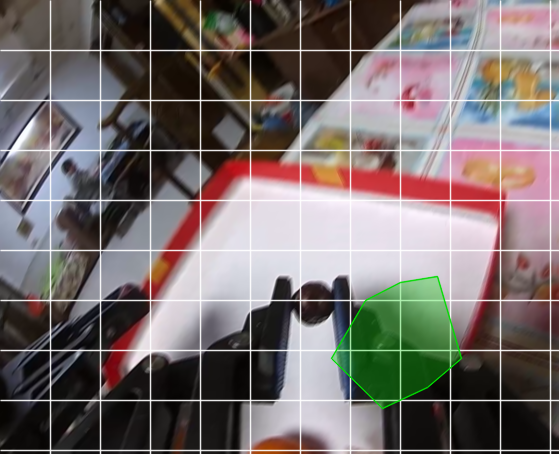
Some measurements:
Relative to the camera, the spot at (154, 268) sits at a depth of 0.260 m.
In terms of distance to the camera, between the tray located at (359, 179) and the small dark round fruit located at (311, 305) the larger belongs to the tray.
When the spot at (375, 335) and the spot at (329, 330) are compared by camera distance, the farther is the spot at (329, 330).
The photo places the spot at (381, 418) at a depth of 0.108 m.
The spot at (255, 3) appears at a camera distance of 1.221 m.
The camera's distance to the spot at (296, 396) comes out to 0.140 m.
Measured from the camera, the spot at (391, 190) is 0.167 m away.
